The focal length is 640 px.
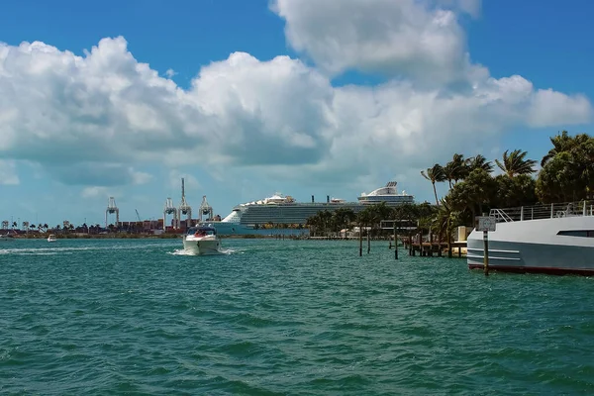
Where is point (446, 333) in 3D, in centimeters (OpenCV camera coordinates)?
(402, 363, 1711)

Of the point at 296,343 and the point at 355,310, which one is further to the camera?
the point at 355,310

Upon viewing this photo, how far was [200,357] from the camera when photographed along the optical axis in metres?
14.6

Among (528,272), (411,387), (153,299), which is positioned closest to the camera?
(411,387)

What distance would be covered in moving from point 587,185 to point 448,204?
67.3 feet

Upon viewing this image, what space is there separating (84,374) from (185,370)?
81.5 inches

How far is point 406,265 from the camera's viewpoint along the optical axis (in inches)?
1914

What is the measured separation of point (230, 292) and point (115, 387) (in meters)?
17.3

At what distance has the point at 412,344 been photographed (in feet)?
51.4

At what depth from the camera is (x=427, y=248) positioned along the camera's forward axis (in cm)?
6291

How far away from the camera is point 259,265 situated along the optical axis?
51000 mm

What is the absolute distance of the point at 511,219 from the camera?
36719 mm

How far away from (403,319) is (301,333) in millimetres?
3768

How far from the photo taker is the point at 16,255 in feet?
262

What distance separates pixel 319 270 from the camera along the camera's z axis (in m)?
43.9

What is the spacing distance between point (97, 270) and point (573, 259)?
32751 mm

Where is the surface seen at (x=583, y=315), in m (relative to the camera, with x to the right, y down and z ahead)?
(8.65, 3.54, 19.23)

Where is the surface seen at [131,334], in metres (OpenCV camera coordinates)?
(-4.66, 3.83, 17.92)

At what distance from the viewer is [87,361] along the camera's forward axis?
47.2 feet

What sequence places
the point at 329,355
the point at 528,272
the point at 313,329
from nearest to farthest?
the point at 329,355, the point at 313,329, the point at 528,272

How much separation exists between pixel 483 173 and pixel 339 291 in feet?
116
